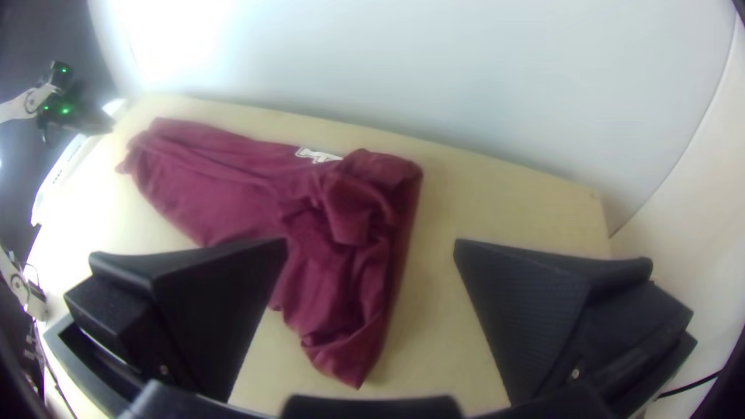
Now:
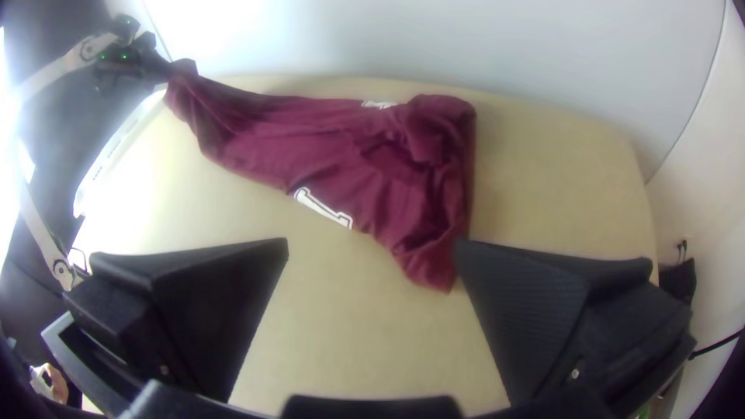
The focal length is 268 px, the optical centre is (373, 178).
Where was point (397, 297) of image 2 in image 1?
[307, 382]
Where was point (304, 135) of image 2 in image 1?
[231, 185]
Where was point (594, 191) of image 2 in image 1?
hidden
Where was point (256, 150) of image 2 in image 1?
[186, 195]
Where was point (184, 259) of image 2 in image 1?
on the gripper
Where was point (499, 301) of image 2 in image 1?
on the gripper
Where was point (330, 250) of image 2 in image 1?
hidden
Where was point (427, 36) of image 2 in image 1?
[383, 71]
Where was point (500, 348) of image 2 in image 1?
on the gripper
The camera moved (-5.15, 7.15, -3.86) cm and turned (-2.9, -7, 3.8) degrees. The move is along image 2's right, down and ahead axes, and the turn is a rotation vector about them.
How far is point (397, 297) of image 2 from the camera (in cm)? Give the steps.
Same point in image 1: (307, 382)
Lens distortion: too large to triangulate
Depth by eye ≈ 25.2 cm
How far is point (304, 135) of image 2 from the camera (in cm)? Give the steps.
Same point in image 1: (231, 185)
Lens distortion: too large to triangulate
Depth by eye ≈ 40.8 cm
